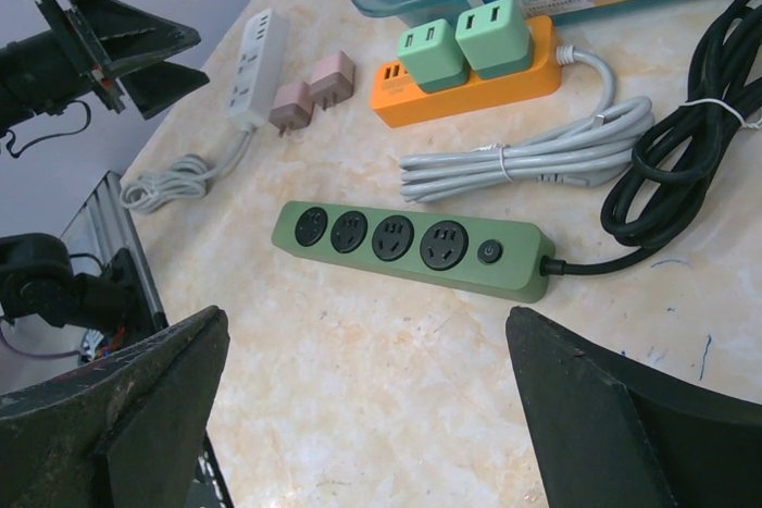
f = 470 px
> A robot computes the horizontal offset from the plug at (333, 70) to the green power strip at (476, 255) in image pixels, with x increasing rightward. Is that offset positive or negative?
positive
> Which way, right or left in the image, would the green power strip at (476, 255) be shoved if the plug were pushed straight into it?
right
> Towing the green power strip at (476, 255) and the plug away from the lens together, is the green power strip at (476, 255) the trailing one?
yes
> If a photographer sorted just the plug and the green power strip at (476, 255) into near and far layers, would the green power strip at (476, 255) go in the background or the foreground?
the foreground
